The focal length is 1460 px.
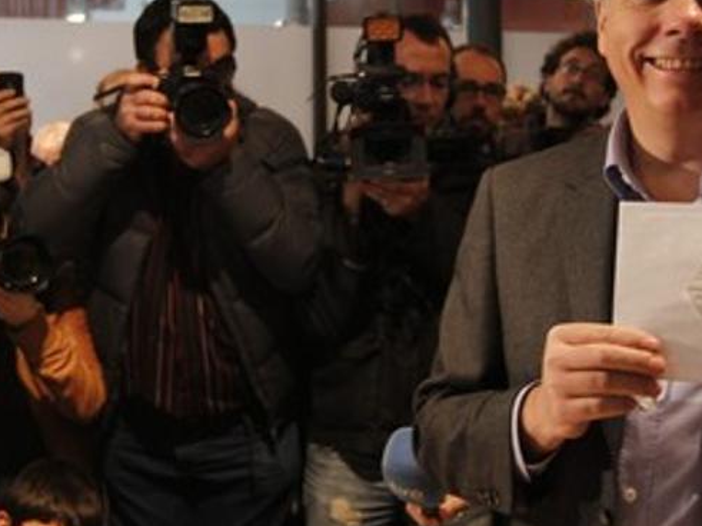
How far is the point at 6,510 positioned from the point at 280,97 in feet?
16.1

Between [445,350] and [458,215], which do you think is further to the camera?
[458,215]

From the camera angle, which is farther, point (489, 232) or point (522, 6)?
point (522, 6)

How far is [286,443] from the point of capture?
10.2ft

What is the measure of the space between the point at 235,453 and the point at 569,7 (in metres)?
5.54

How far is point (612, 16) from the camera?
1.54m

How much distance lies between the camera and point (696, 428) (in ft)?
4.89

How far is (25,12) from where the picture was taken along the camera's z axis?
7.13 metres

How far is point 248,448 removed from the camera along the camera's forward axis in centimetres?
304

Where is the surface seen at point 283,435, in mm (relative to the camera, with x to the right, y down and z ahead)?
(-143, 365, 3117)

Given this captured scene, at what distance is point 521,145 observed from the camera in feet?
12.3

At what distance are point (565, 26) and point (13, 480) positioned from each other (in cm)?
581

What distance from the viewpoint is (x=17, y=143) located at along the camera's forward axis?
3890 millimetres

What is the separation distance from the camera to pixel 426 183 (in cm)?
299

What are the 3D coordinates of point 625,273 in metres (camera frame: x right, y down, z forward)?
(0.26, 0.01, 1.39)

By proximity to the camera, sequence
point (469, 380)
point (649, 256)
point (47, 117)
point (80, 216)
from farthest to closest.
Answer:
point (47, 117)
point (80, 216)
point (469, 380)
point (649, 256)

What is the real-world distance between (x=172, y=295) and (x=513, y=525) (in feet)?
5.03

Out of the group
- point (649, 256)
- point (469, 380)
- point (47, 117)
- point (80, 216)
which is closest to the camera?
point (649, 256)

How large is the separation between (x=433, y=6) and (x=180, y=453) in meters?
5.11

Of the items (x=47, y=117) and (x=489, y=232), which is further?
(x=47, y=117)

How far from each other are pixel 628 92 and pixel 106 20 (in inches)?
234

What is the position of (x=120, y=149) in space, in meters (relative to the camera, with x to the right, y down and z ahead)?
(-0.46, -0.23, 2.91)

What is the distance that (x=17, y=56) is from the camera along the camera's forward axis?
7076mm
